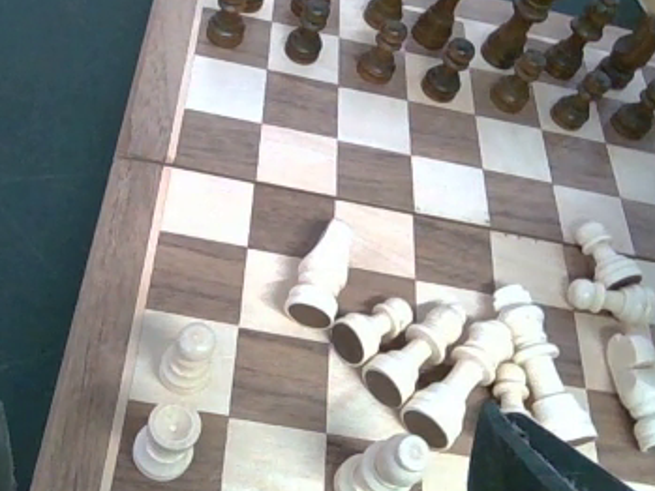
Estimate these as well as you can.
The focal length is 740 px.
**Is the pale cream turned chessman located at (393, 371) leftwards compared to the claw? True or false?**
False

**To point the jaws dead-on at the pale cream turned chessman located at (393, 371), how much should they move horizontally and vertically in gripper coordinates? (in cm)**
Move 4.5 centimeters to the right and 7.3 centimeters down.

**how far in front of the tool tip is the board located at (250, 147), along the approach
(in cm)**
18.9 centimeters or so.

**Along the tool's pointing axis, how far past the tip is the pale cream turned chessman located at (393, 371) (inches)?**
4.3 inches along the approach axis.

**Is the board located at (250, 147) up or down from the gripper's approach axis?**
To aim directly at the board located at (250, 147), the end effector must shift, in its own frame, down.

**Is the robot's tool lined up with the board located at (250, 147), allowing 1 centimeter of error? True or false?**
False

